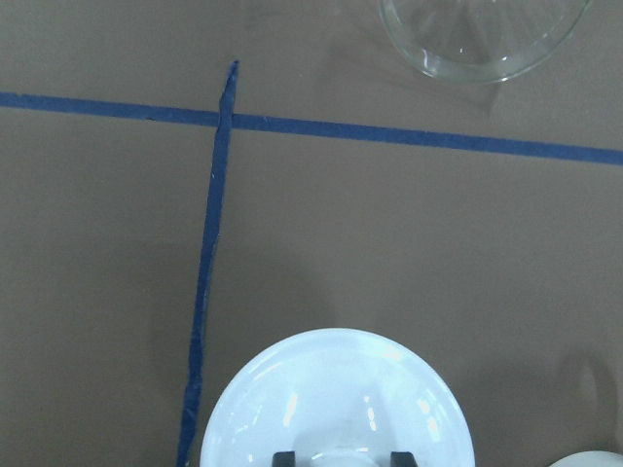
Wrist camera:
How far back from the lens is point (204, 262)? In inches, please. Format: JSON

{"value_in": 11.0}

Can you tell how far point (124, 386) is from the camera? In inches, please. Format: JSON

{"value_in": 10.6}

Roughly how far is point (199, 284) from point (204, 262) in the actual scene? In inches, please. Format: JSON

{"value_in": 0.6}

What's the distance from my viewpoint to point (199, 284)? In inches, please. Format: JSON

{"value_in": 10.9}

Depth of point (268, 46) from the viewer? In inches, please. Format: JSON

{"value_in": 11.7}

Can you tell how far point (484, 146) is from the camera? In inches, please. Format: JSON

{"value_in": 11.4}

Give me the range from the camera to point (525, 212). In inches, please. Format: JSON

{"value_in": 11.2}

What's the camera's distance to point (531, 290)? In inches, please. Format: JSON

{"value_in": 11.0}

